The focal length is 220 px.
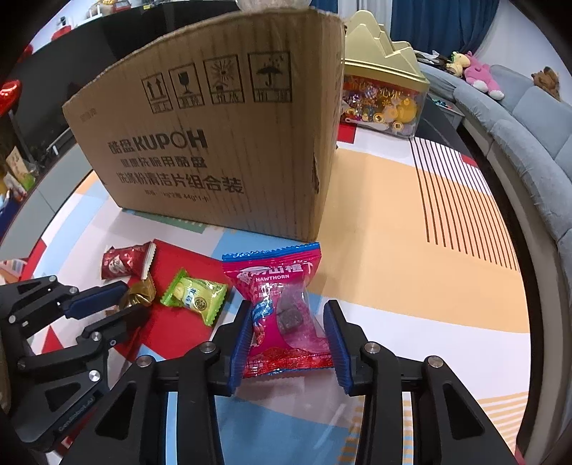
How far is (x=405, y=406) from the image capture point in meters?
0.096

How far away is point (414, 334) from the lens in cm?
12.4

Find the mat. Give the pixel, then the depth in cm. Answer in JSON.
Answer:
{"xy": [393, 233], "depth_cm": 17.2}

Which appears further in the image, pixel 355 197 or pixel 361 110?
pixel 361 110

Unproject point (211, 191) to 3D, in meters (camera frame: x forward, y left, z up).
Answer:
(0.140, 0.053, 0.037)

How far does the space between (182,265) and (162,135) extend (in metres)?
0.100

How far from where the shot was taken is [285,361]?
4.03 inches

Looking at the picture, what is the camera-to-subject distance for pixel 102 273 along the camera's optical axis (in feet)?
0.476

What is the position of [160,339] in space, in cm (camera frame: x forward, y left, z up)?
(12.7, 9.1, -6.6)

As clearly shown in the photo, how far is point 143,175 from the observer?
141 millimetres

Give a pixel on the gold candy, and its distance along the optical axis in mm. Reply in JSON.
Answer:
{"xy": [142, 292], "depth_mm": 131}

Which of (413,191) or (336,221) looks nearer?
(336,221)

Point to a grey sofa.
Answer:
[528, 125]

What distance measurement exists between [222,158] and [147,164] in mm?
69

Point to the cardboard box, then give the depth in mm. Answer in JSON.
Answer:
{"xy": [214, 142], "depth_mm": 104}

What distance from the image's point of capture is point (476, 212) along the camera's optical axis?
0.609 feet

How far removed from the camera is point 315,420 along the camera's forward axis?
0.098 m

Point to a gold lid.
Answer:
(381, 64)

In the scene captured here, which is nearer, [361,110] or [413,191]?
[413,191]

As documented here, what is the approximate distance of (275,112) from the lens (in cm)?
8.3

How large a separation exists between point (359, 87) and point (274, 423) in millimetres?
362

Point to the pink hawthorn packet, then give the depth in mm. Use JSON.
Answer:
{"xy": [279, 286], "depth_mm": 113}

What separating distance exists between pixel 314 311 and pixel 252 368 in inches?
2.20
